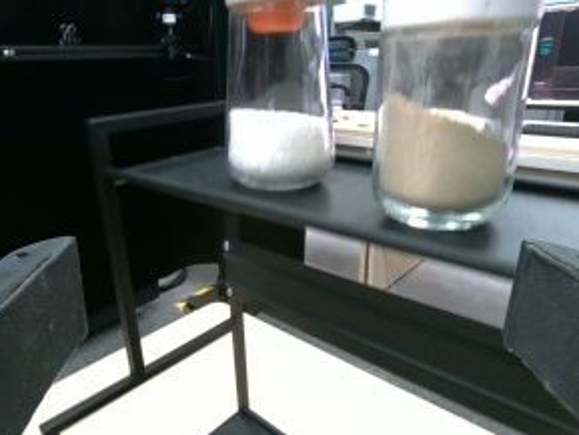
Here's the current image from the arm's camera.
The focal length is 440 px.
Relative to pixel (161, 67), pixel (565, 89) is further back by 1.64 m.
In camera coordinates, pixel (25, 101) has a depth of 1.13 m.
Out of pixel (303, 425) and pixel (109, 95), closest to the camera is pixel (303, 425).
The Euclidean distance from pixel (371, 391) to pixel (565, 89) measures 3.24 m.
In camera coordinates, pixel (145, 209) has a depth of 1.56 m.
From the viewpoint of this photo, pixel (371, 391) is 0.55 m away.
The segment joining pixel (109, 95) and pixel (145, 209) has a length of 0.43 m.
